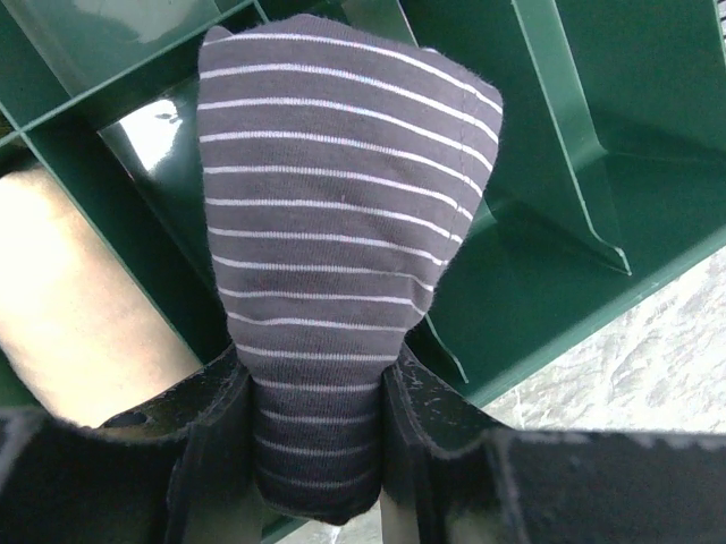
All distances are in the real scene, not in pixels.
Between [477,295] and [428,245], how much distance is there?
0.09 m

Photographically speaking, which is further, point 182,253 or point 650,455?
point 182,253

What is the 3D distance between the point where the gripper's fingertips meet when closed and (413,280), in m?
0.06

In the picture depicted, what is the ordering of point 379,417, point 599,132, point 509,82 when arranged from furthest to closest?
point 599,132 > point 509,82 > point 379,417

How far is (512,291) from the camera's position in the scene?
17.2 cm

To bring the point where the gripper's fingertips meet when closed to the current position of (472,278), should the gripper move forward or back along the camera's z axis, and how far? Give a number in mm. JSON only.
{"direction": "forward", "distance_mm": 39}

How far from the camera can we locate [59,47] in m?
0.16

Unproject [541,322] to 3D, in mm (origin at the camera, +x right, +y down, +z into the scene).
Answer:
(55, 16, 153)

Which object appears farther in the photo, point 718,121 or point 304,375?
point 718,121

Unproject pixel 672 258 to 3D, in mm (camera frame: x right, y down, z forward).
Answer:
(95, -4, 151)

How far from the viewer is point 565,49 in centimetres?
21.0

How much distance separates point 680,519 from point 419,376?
7.2 centimetres

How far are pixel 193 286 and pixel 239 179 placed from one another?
9.9 cm

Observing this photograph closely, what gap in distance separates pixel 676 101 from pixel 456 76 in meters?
0.13

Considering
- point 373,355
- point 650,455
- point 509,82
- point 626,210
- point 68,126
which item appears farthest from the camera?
point 626,210

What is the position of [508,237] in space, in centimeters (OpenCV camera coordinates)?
(5.8, -1.4, 19.9)

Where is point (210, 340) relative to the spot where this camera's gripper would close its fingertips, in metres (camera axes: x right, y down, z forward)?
(-0.041, 0.005, 0.013)

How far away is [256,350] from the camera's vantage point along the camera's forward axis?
96 mm

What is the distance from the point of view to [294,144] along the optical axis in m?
0.09

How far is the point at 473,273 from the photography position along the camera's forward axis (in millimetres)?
190

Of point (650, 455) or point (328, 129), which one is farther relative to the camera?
point (328, 129)

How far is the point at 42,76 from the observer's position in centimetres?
15.0

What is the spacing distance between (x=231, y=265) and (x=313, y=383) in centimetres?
2.8

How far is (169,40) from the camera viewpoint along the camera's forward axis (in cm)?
16.6

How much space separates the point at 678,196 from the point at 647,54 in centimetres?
5.4

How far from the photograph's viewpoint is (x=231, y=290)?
9.5 centimetres

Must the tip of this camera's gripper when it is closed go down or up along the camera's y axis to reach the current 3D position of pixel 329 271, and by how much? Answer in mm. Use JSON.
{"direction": "up", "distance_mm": 19}
